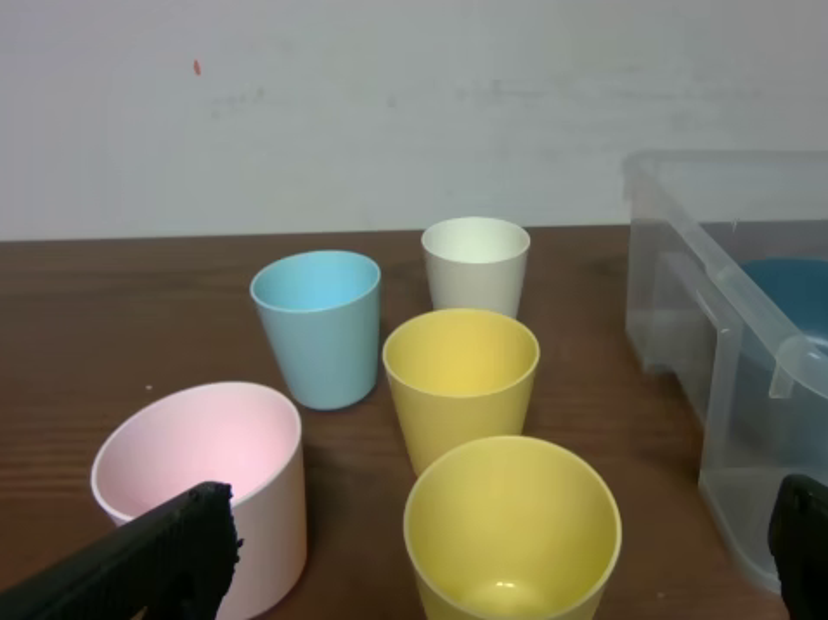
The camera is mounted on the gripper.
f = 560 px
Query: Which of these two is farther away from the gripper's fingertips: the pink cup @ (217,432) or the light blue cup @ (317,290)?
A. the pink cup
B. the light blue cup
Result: B
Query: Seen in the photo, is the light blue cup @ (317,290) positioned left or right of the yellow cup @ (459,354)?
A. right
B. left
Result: B
